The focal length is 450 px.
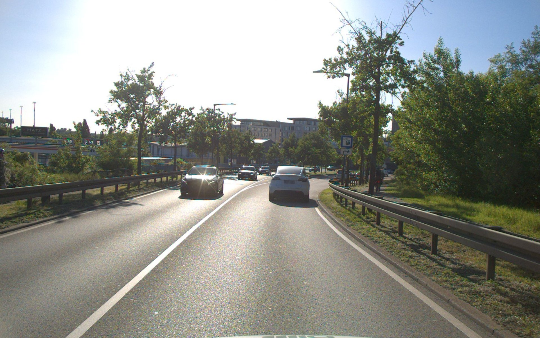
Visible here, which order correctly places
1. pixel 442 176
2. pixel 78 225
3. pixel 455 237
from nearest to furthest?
pixel 455 237 < pixel 78 225 < pixel 442 176

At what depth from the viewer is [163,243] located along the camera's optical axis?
29.4 ft

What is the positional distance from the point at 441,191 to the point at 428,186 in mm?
814

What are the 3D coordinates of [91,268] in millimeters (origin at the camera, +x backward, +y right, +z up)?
(-6758, -2720, -1443)

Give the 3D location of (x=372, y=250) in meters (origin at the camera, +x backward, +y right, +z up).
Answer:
(-8.82, 1.90, -1.56)

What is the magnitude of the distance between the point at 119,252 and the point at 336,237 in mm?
4884

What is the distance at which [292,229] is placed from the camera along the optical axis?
37.4 feet

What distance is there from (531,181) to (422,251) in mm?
16479

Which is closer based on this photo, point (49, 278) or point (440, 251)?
point (49, 278)

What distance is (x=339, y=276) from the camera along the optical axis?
654 centimetres

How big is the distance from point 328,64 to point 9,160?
36.2 ft

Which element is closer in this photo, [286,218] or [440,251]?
[440,251]

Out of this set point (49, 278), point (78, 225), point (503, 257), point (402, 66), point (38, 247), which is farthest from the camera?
point (402, 66)

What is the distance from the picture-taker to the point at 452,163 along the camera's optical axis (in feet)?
75.7

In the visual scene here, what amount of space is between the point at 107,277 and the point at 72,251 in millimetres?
2044

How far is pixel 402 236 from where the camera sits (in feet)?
32.9

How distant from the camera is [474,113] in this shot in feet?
72.2

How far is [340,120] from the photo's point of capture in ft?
88.2

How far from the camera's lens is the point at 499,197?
18941 millimetres

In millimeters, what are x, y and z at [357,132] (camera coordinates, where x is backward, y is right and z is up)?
(-27441, 5036, 1923)

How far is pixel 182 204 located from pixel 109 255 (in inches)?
390

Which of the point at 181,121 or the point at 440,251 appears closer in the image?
the point at 440,251

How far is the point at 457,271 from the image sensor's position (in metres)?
6.74
